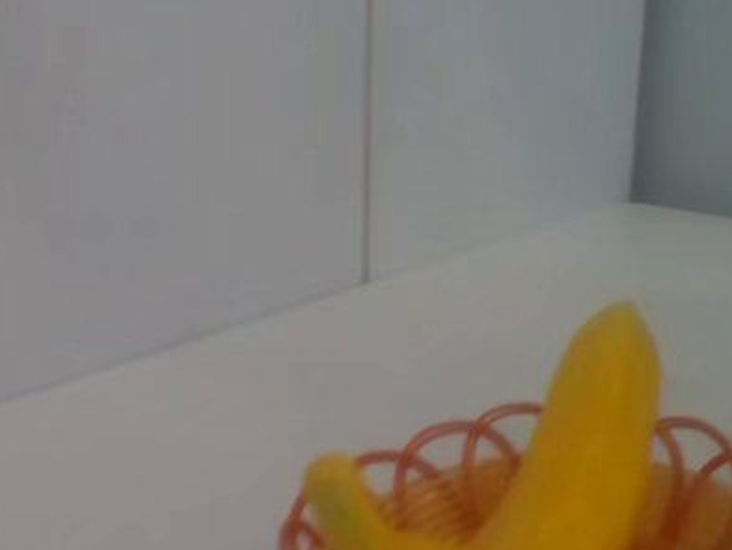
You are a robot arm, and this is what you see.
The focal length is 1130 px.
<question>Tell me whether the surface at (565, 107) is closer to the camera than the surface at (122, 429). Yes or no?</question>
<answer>no</answer>
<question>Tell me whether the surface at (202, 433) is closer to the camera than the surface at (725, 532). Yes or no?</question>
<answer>no</answer>
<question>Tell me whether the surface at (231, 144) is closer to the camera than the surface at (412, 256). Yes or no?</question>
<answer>yes</answer>
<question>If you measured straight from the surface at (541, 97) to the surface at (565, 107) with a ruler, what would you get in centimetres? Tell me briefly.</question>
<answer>About 4.0 centimeters apart.</answer>
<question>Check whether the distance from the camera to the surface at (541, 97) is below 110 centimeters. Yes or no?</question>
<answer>yes</answer>
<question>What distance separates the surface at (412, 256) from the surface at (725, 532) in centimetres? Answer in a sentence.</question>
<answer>It comes to 38.3 centimeters.</answer>
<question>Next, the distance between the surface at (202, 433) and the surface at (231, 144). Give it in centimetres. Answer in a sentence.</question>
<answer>My estimate is 16.5 centimeters.</answer>
